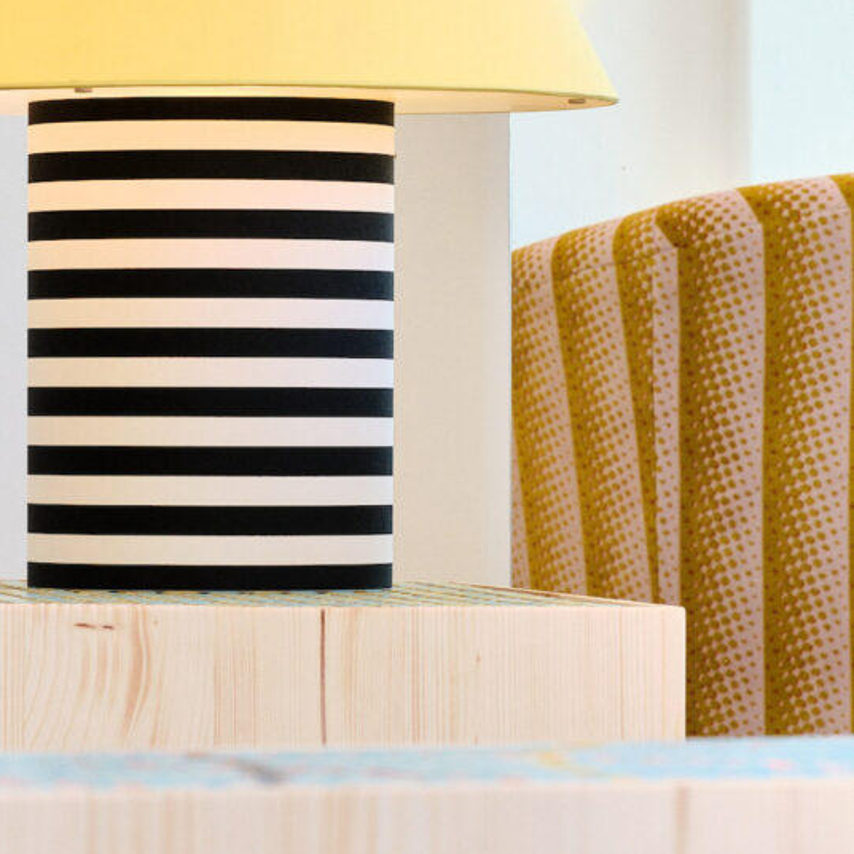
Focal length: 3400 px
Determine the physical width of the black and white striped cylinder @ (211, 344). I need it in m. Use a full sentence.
The black and white striped cylinder @ (211, 344) measures 0.19 m across.

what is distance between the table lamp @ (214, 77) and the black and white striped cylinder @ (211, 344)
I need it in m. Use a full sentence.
The direct distance between the table lamp @ (214, 77) and the black and white striped cylinder @ (211, 344) works out to 0.20 m.

